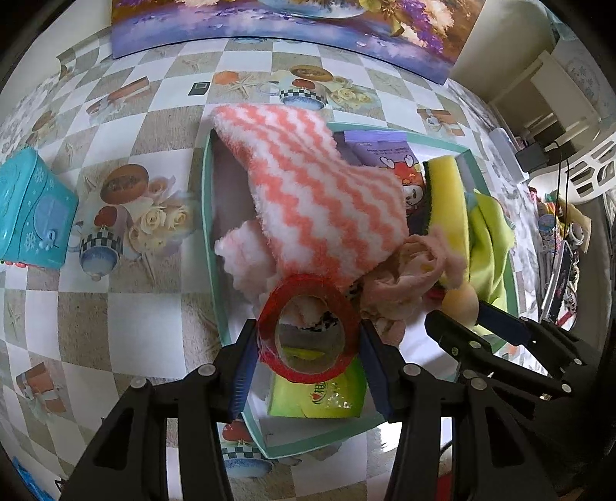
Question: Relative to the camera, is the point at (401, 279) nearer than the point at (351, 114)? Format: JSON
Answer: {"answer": true}

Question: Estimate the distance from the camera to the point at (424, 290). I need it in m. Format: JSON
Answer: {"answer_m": 0.113}

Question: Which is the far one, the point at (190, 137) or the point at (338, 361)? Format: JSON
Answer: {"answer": "point at (190, 137)"}

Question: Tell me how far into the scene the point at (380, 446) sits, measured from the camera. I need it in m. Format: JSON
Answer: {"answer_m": 0.157}

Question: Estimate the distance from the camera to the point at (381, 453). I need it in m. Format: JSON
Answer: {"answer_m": 0.155}

